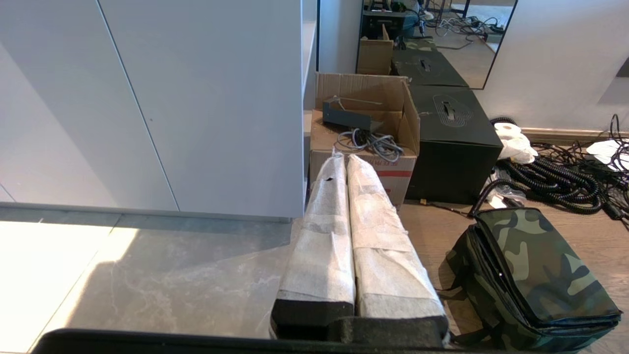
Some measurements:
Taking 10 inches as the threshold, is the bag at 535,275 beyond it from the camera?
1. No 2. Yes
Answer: 2
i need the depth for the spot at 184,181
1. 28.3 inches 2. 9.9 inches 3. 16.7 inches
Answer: 1
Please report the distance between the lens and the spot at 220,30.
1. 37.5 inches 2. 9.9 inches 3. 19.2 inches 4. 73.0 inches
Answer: 3
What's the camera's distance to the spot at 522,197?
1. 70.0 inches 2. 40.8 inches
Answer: 2
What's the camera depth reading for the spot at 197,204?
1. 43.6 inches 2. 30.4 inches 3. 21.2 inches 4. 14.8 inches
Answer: 2
